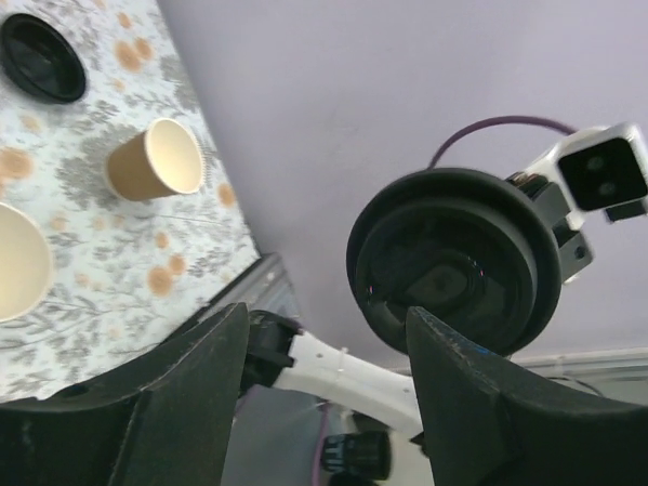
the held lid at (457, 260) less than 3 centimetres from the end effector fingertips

No.

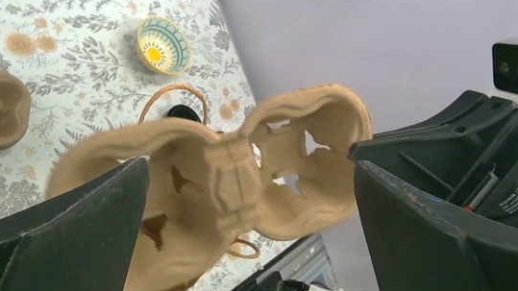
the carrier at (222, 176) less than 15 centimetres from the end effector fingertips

Yes.

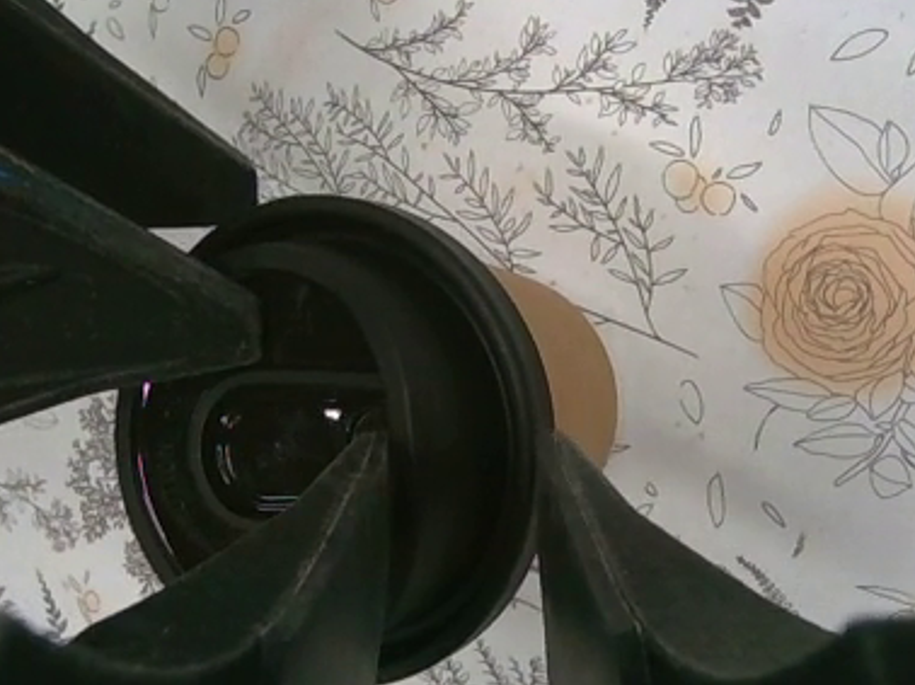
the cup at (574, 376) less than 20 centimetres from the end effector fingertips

Yes.

